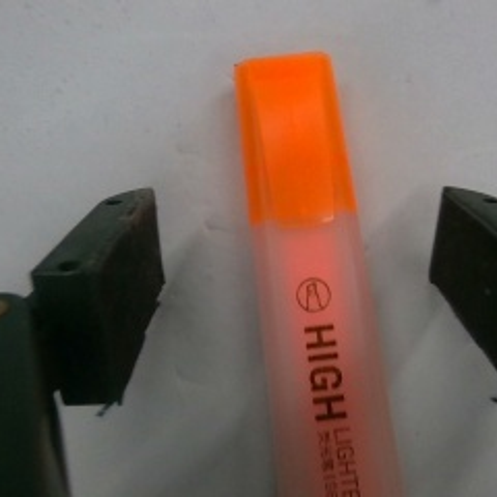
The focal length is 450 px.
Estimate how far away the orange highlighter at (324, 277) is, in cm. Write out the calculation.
Physical size ~ 2.3 cm
Edges: (258, 284), (365, 273)
Size in the image = sqrt((365 - 258)**2 + (284 - 273)**2) = 108 px
Depth = focal length * physical size / size in the image = 450 * 2.3 / 108 = 9.6 cm
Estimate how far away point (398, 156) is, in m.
0.112
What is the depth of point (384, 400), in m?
0.092
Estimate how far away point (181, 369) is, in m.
0.103
